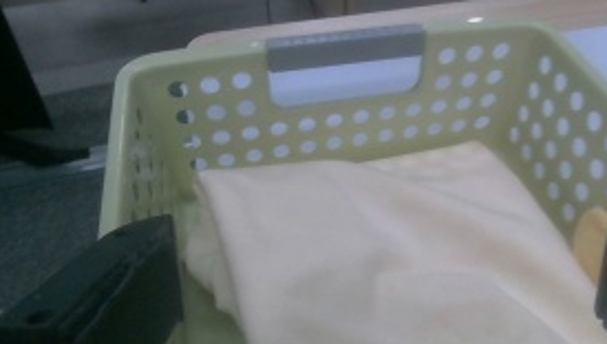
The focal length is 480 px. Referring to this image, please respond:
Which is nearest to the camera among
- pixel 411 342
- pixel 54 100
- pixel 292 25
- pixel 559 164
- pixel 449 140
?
pixel 411 342

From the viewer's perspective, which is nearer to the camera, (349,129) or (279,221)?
(279,221)

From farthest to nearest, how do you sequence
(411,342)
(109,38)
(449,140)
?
(109,38), (449,140), (411,342)

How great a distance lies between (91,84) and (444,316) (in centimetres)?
145.8

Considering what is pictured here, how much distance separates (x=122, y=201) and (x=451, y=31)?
0.172 m

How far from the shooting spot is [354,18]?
0.458m

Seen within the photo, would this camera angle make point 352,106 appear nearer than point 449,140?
Yes

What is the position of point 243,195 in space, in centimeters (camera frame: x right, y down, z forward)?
(-2.5, 1.0, 20.9)

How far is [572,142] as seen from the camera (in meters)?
0.222

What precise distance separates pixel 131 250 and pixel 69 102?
1461mm

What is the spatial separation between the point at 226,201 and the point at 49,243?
3.461 ft

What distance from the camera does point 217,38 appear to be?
1.438 ft

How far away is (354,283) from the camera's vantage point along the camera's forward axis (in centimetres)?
18.2

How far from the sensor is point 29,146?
1.195m

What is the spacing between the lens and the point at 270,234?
0.192 metres

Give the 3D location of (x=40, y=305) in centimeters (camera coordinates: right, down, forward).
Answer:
(-3.5, 1.8, 6.5)

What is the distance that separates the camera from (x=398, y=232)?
211mm

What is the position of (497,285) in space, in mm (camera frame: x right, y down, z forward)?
(79, 46, 187)

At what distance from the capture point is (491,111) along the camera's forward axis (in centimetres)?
27.4

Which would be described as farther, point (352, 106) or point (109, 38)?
point (109, 38)

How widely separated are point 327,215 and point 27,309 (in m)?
0.152

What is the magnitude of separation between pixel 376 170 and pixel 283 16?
144.5cm

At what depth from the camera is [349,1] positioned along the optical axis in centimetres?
150.9
